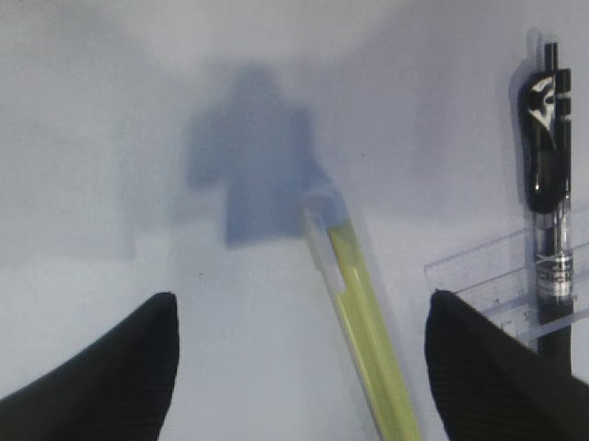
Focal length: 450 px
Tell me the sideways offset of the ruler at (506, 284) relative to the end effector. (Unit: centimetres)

About 7.8 centimetres right.

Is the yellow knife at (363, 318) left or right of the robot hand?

Going by the photo, right.

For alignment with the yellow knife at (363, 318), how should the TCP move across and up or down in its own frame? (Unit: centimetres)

You'd move 2.2 centimetres right and 2.3 centimetres down.

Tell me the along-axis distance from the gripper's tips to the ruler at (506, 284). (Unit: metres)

About 0.051 metres along the axis.

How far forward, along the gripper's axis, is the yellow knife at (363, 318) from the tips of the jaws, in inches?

Looks like 1.4 inches.

